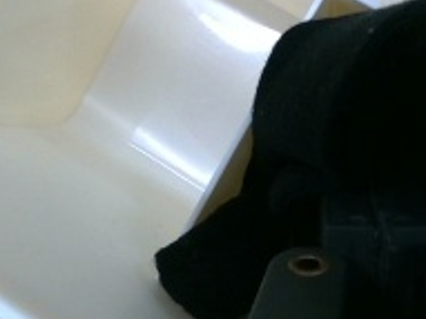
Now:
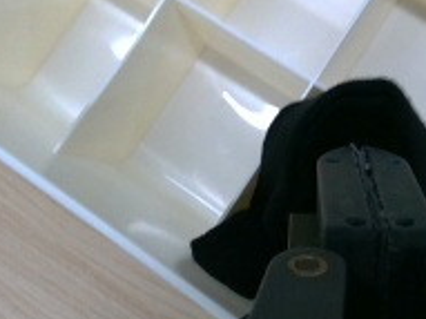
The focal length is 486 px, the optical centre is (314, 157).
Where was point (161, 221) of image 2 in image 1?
[106, 221]
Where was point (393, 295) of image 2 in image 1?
on the gripper
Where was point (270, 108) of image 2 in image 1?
[269, 34]
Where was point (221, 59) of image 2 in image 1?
out of view
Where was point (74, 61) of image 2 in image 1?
out of view
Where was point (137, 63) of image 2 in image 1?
out of view
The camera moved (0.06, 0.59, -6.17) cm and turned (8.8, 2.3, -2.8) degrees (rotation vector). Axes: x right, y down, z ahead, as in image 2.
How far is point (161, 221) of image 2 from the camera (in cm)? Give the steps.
In image 1: (106, 221)
Lens distortion: small
Without the rotation = (106, 221) rotated by (-8.8, -2.3, 2.8) degrees = (70, 290)
Parallax in x = 70 - 161 = -91 px
Pixels from centre = 70 - 314 = -244 px
Depth = (focal length × move right - pixels from centre × move ahead) / parallax = (486 × 0.06 - (-244) × (-6.17)) / (-91) = (29.16 - 1505.48) / (-91) = -1476.32 / (-91) = 16.2 cm
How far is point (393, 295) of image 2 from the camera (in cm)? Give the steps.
In image 1: it moves with the camera, so can't triangulate
Depth ≈ 8.1 cm
